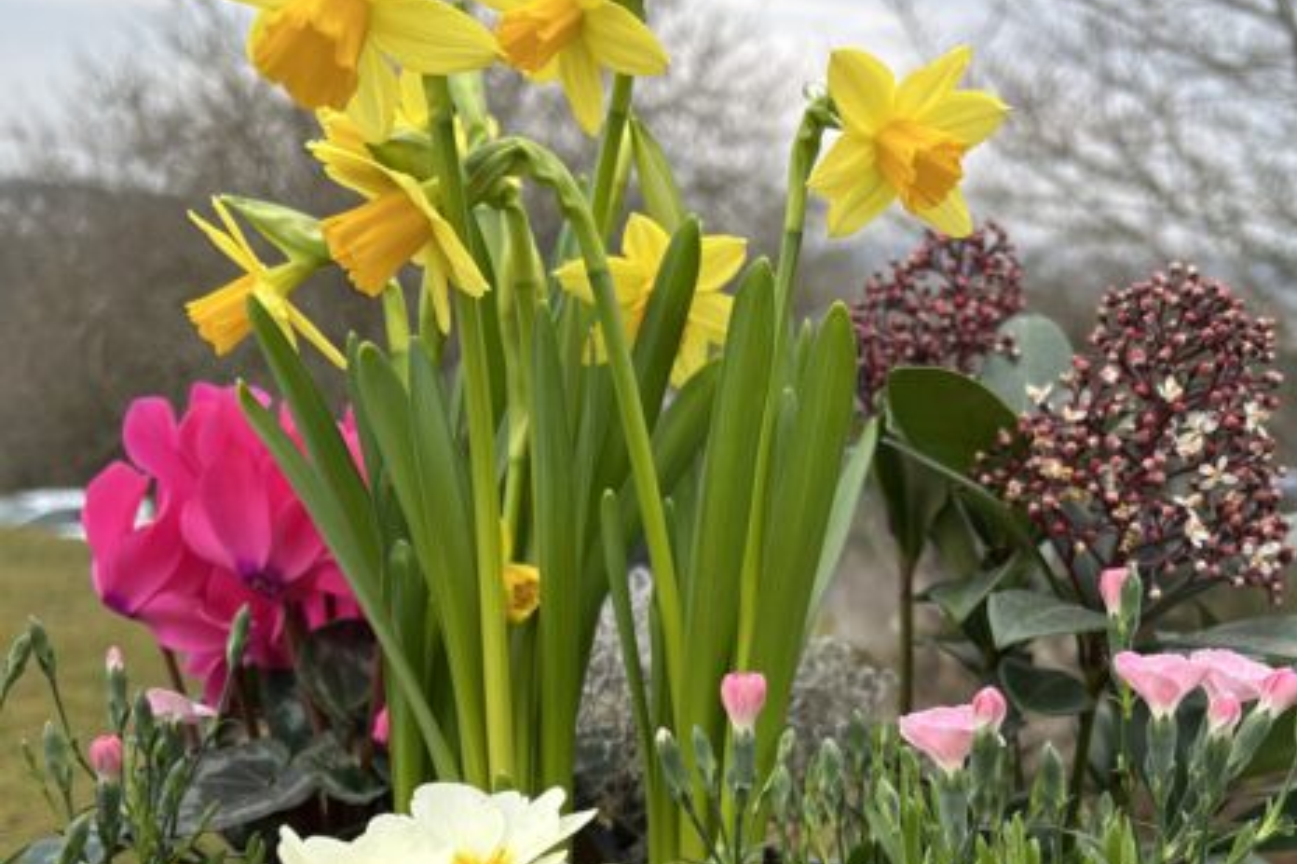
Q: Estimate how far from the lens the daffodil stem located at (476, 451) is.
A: 24.6 in
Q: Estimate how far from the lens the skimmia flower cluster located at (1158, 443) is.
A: 27.1 in
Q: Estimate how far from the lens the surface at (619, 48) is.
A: 24.2 in
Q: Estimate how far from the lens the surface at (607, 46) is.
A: 24.2 in
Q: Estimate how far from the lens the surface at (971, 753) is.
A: 24.0 in
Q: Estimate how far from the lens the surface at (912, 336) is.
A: 30.2 in
